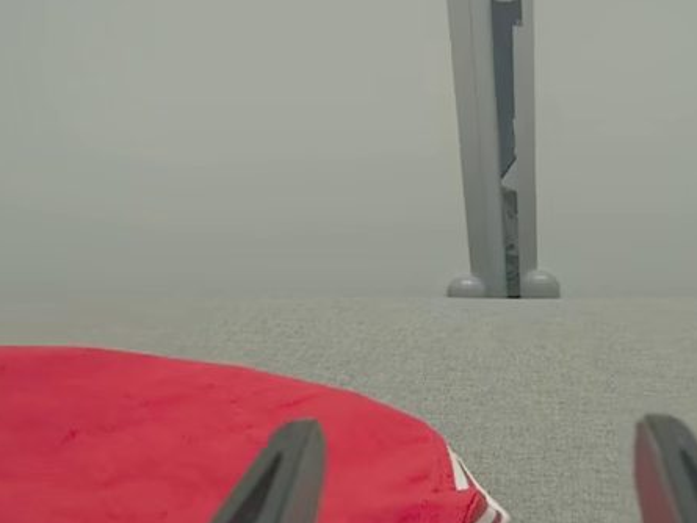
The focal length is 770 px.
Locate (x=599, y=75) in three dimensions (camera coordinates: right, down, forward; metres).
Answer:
(0.213, -0.158, 0.664)

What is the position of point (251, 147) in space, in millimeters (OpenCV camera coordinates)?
(-88, -103, 767)

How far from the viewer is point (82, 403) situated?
27.9 centimetres

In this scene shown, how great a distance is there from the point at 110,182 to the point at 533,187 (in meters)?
0.414

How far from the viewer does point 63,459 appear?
26.3cm

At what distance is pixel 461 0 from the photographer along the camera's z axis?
26.18 inches

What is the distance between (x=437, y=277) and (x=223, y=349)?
14.98 inches

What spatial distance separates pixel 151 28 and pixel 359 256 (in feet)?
0.882

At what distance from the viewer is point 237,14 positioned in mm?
716

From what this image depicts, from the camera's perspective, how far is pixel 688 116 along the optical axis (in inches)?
25.78

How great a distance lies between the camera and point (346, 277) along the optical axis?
0.804 metres

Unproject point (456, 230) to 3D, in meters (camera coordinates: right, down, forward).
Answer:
(0.104, -0.029, 0.750)

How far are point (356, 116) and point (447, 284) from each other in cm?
18.3

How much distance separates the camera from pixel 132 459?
0.261 m

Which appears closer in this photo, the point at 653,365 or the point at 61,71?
the point at 653,365

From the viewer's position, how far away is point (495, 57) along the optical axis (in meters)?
0.684

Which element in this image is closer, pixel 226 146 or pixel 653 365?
pixel 653 365

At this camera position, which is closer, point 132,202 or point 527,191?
point 527,191

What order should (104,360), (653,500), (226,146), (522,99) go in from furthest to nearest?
(226,146), (522,99), (104,360), (653,500)

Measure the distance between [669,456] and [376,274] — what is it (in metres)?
0.706

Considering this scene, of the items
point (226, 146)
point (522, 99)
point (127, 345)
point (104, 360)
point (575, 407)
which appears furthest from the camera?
point (226, 146)

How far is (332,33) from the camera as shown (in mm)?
701

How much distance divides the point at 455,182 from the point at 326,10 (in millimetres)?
181
